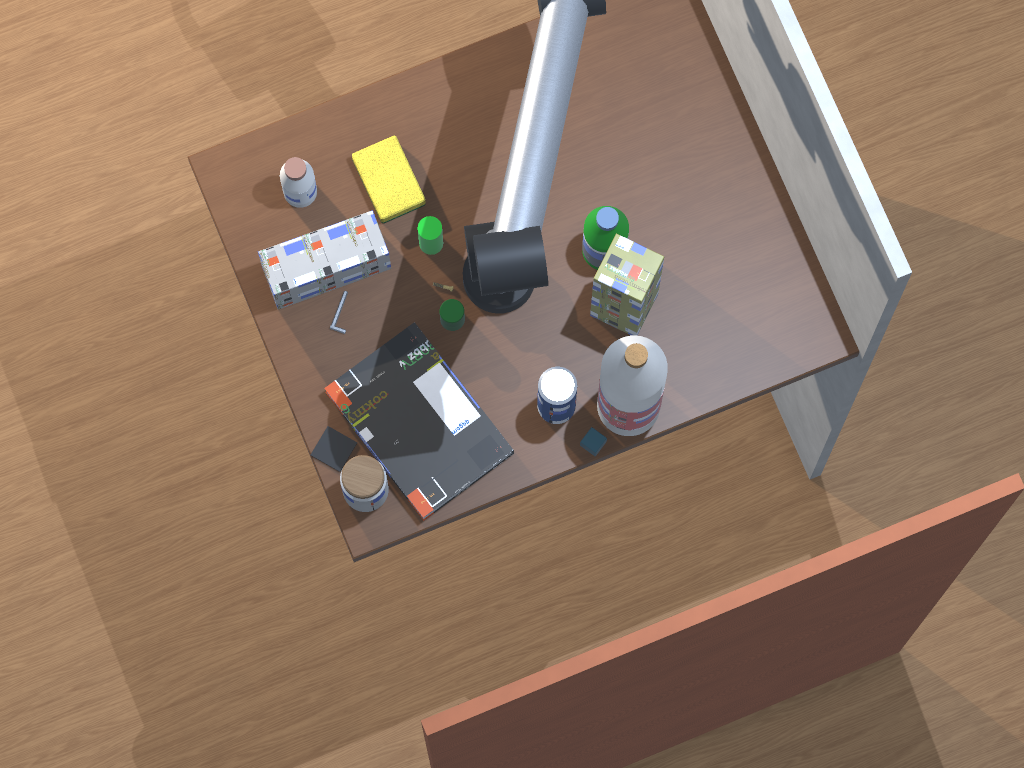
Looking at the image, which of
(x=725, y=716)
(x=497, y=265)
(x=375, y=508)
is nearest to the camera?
(x=497, y=265)

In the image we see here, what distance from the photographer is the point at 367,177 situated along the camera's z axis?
4.83 m

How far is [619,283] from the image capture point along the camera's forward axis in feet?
15.13

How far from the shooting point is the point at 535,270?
13.992 feet

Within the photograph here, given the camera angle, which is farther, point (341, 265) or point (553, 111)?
point (341, 265)

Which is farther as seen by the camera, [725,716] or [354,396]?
[725,716]

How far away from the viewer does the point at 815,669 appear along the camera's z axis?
17.447ft

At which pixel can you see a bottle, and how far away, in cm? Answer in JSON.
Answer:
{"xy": [298, 182], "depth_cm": 475.6}

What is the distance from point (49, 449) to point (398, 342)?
109.5cm

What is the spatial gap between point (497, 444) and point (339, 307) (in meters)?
0.30

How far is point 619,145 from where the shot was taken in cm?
487.2

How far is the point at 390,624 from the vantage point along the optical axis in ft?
18.43

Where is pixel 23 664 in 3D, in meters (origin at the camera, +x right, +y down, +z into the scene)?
(-0.793, 0.455, 5.603)

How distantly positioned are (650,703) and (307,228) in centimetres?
82.0

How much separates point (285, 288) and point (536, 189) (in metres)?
0.55

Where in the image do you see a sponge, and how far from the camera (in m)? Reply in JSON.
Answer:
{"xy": [388, 179], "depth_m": 4.834}

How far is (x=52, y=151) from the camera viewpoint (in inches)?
228.03

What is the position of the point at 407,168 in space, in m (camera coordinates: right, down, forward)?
(-0.146, -0.302, 4.837)

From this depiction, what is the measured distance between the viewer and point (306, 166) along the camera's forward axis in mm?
4762
